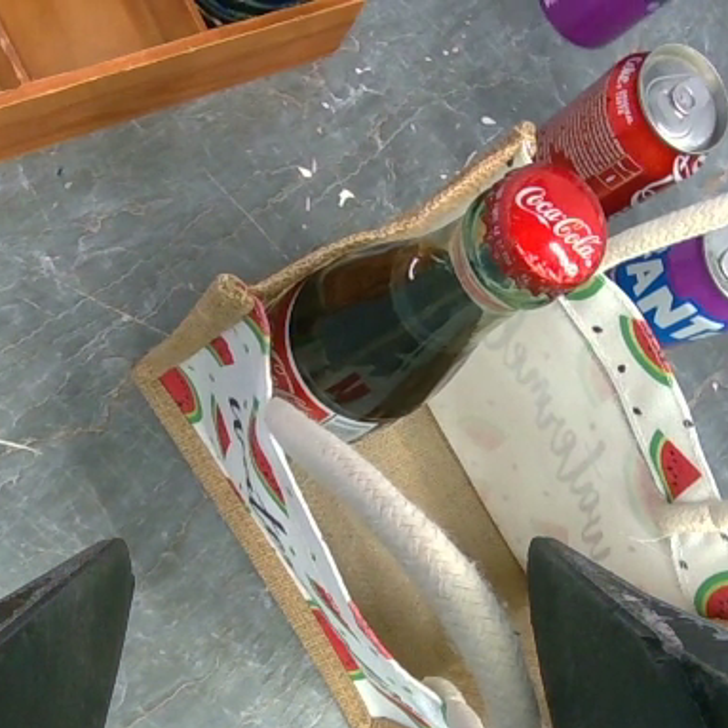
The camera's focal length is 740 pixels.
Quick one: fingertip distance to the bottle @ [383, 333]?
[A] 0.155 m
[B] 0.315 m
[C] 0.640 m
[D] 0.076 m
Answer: D
